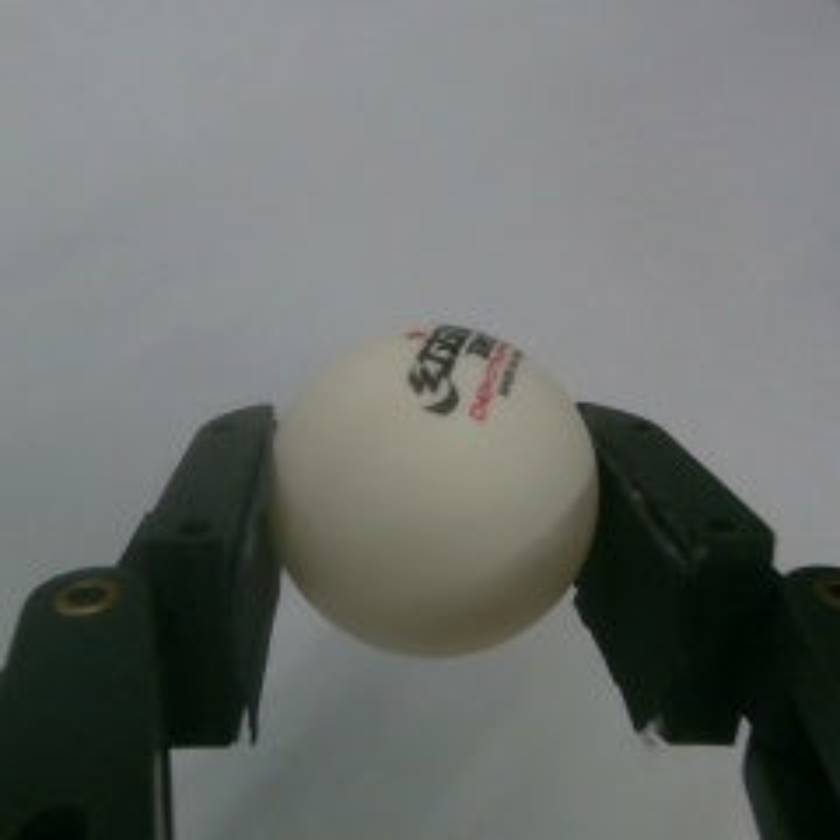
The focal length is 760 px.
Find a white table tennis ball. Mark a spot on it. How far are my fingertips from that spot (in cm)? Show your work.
Where the fingertips would meet: pixel (419, 463), depth ≈ 11.2 cm
White table tennis ball: pixel (435, 463), depth ≈ 6.8 cm
Ahead = object depth - fingertip depth = 6.8 - 11.2 = -4.4 cm
Right of the fingertips ≈ -0.3 cm
Down from the fingertips ≈ -0.3 cm
Distance = √(ahead² + right² + down²) = √((-4.4)² + (-0.3)² + (-0.3)²) = 4.4 cm
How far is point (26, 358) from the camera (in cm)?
18.4
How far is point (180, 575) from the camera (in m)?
0.070
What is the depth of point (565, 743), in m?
0.167
